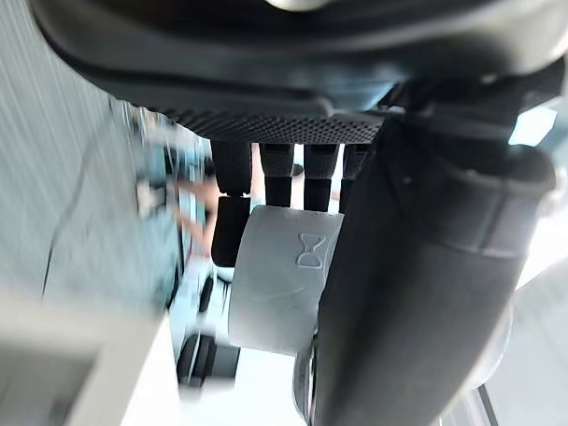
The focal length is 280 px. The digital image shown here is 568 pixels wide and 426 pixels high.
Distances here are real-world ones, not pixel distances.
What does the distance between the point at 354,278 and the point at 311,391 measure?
0.182 feet

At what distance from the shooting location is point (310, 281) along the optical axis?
0.350 ft

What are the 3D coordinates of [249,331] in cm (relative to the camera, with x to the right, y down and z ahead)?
(-1.3, 4.7, 11.1)

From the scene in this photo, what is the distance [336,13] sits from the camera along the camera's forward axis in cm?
3.8

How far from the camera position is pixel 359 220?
55 millimetres

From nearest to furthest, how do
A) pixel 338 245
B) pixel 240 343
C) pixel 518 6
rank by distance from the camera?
pixel 518 6
pixel 338 245
pixel 240 343

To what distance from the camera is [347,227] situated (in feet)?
0.197

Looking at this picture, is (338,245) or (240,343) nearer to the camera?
(338,245)

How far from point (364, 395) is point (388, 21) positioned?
70 mm

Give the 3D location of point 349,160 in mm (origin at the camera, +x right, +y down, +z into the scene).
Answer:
(31, -25, 129)

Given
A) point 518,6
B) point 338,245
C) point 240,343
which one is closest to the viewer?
point 518,6

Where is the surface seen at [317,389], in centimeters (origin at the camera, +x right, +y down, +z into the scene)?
(0.9, 4.7, 7.3)

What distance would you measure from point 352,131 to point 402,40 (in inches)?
1.49

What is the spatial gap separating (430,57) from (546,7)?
15 millimetres

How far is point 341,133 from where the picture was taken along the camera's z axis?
0.079 m

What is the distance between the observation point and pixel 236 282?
112 mm

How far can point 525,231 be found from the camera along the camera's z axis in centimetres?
4.1

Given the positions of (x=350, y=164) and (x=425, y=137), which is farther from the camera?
(x=350, y=164)

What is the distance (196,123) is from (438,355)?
0.083 meters

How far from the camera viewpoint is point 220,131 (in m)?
0.088

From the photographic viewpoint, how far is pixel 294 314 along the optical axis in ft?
0.346

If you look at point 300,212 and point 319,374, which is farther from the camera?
point 300,212

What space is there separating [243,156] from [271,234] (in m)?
0.037
